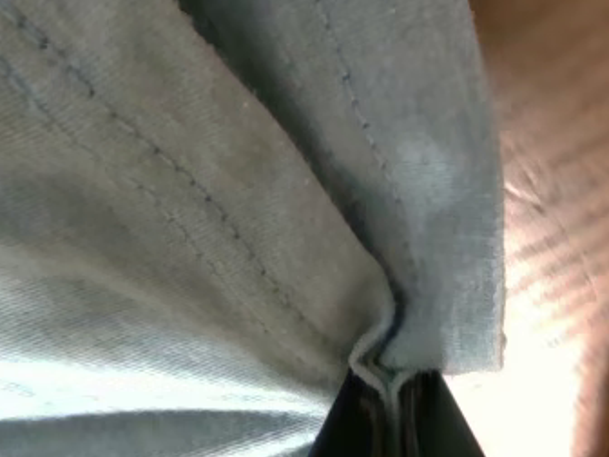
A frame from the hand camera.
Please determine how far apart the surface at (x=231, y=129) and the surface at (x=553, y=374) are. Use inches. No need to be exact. 3 inches
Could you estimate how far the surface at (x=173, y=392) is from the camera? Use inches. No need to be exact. 4 inches
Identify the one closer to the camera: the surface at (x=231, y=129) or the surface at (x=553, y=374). The surface at (x=231, y=129)
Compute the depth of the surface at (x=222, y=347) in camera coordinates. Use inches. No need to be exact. 3 inches
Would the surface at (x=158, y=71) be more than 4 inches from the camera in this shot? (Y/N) N
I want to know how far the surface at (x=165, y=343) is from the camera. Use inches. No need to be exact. 3 inches
